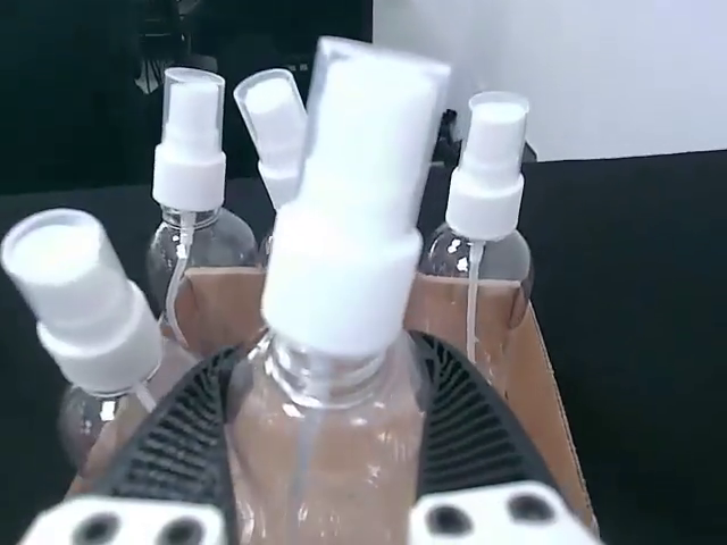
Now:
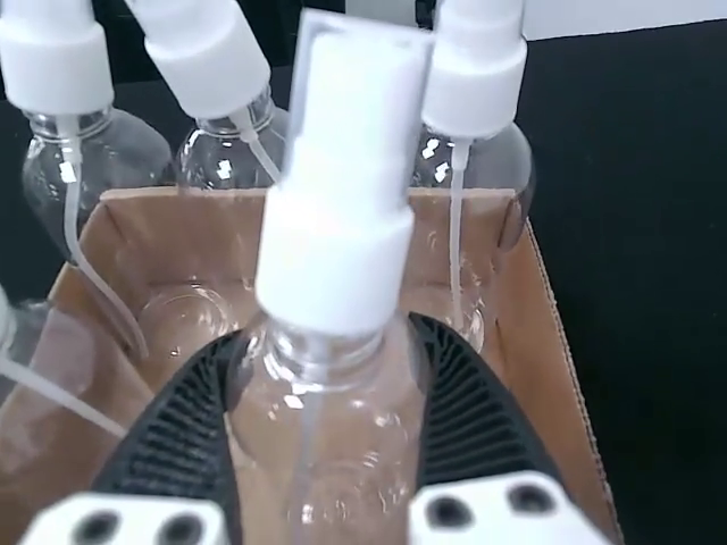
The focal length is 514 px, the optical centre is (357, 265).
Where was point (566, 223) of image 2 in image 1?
[567, 316]
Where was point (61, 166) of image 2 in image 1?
[178, 247]
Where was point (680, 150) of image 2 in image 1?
[668, 259]
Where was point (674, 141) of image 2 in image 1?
[662, 252]
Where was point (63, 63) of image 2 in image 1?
[194, 176]
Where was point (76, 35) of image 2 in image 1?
[206, 159]
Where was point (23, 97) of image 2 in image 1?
[163, 196]
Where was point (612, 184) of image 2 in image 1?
[608, 285]
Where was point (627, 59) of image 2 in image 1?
[621, 182]
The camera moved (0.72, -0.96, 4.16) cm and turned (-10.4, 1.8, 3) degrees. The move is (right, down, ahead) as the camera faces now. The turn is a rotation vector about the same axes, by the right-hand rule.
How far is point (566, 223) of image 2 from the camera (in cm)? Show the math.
Match in image 1: (567, 316)
Lens distortion: small
Without the rotation = (567, 316) rotated by (10.4, -1.8, -3) degrees = (548, 212)
Parallax in x = 548 - 566 = -18 px
Pixels from centre = 548 - 357 = 191 px
Depth = (focal length × move right - pixels from centre × move ahead) / parallax = (514 × 0.72 - 191 × 4.16) / (-18) = (370.08 - 794.56) / (-18) = -424.48 / (-18) = 23.6 cm
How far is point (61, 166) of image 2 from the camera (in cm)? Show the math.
Match in image 1: (178, 247)
Lens distortion: small
Without the rotation = (178, 247) rotated by (10.4, -1.8, -3) degrees = (152, 161)
Parallax in x = 152 - 61 = 91 px
Pixels from centre = 152 - 357 = -205 px
Depth = (focal length × move right - pixels from centre × move ahead) / parallax = (514 × 0.72 - (-205) × 4.16) / 91 = (370.08 - (-852.8)) / 91 = 1222.88 / 91 = 13.4 cm
